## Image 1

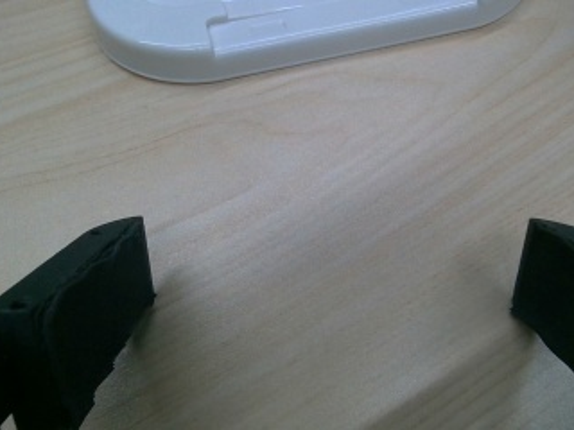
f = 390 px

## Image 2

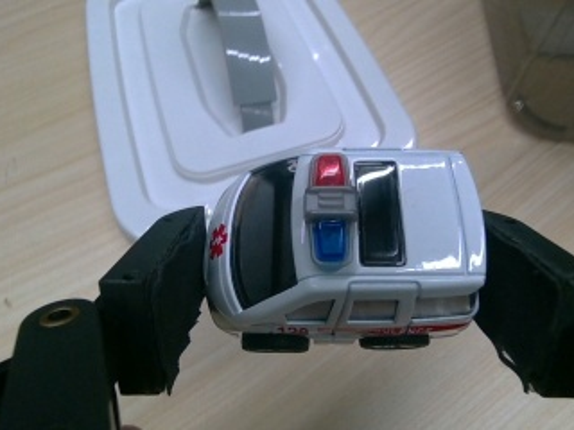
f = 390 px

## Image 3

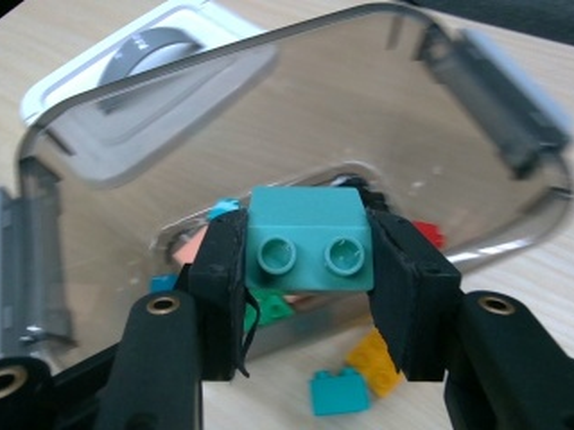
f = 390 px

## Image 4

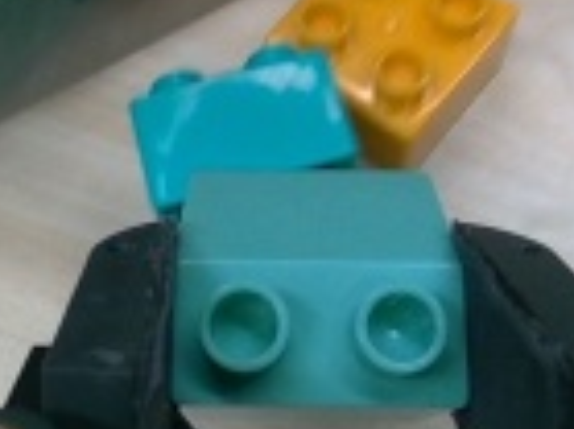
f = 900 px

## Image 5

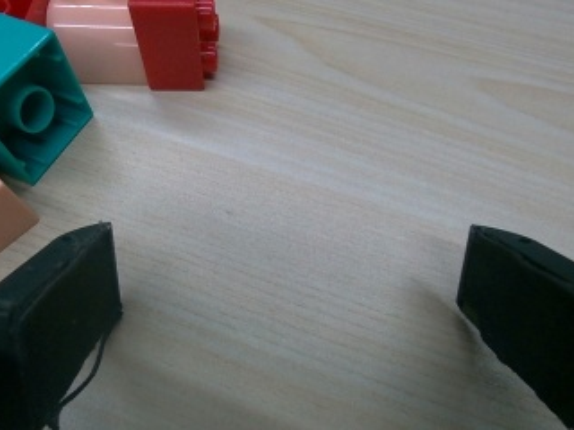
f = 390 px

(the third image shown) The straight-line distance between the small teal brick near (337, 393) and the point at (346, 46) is 8.2 in.
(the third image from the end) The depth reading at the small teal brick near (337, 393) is 8.7 in.
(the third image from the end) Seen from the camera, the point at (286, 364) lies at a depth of 10.2 in.
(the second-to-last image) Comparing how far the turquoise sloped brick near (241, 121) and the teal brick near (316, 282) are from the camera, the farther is the turquoise sloped brick.
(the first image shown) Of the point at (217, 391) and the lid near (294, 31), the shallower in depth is the point at (217, 391).
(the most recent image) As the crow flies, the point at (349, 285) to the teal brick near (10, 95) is 4.0 in.
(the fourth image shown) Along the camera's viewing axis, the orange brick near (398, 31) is 6.1 in out.
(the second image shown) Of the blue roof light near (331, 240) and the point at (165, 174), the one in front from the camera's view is the blue roof light near (331, 240).
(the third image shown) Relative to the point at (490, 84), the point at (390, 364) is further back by 1.5 in.
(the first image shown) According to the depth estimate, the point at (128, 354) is 3.7 in from the camera.
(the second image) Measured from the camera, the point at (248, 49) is 8.3 in away.
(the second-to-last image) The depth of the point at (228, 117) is 5.0 in.
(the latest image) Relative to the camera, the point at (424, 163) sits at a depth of 5.1 in.
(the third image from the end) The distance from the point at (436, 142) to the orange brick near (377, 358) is 5.5 in.
